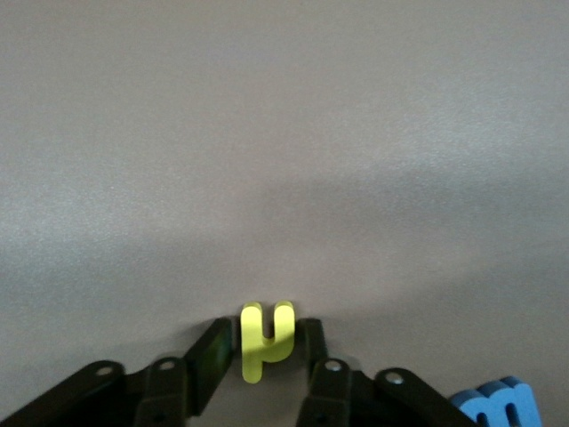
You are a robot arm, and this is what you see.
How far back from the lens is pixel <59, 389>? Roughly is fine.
About 10 centimeters

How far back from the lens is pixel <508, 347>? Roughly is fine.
About 16 centimeters

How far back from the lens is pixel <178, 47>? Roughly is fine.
About 15 centimeters

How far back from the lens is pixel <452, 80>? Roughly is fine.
About 16 centimeters

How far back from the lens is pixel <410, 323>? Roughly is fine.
About 16 centimeters

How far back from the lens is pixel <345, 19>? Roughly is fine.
About 16 centimeters

